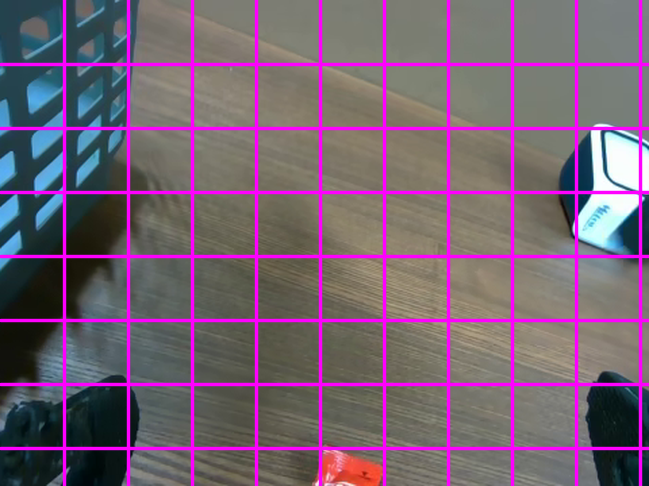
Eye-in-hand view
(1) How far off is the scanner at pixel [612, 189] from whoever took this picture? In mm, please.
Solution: 440 mm
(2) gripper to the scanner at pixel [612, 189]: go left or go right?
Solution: Right
